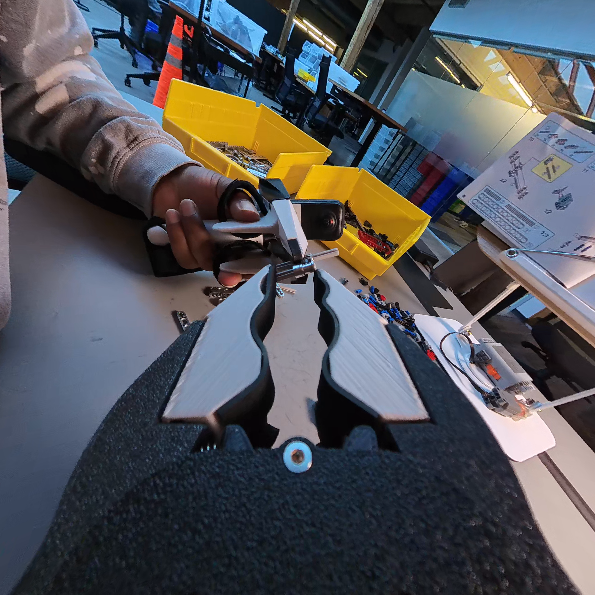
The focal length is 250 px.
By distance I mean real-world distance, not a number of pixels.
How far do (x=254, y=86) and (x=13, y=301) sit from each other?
245.32 inches

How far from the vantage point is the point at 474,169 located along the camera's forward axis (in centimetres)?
383.8

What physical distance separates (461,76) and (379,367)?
20.296ft

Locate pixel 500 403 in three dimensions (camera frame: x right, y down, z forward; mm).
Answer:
(273, 142, 335)

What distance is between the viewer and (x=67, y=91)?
237 mm

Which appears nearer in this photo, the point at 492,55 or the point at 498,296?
the point at 498,296

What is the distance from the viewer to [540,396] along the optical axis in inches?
17.90

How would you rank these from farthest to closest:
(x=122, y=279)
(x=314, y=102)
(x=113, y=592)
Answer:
(x=314, y=102) > (x=122, y=279) > (x=113, y=592)

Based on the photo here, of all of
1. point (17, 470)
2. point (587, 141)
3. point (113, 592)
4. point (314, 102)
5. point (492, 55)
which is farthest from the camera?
point (492, 55)

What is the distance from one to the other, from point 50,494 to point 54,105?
1.044 feet

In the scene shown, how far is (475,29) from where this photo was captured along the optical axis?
3782 millimetres

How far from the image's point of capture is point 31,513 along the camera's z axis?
121 mm

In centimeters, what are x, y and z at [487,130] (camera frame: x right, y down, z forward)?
(280.7, -246.3, 369.1)

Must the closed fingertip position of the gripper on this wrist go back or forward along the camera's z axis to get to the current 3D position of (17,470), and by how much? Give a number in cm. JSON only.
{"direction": "back", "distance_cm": 2.5}

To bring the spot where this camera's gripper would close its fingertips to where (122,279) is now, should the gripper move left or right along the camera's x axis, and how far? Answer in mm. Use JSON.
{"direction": "left", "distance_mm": 161}

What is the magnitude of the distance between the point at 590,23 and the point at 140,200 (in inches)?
206.60

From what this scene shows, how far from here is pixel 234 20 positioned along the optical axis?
204.9cm

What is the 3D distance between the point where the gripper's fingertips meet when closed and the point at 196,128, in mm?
486

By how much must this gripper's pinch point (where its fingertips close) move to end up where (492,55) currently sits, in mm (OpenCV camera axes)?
(3010, -3722, 3699)

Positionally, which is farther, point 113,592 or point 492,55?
point 492,55

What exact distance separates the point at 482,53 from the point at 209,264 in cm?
612.4

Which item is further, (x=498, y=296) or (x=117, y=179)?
(x=498, y=296)

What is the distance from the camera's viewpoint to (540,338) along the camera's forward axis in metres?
1.54

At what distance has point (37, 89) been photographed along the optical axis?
8.90 inches

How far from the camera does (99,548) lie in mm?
40

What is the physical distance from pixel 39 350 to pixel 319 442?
8.39 inches

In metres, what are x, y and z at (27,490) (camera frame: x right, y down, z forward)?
(-0.135, 0.096, 0.125)
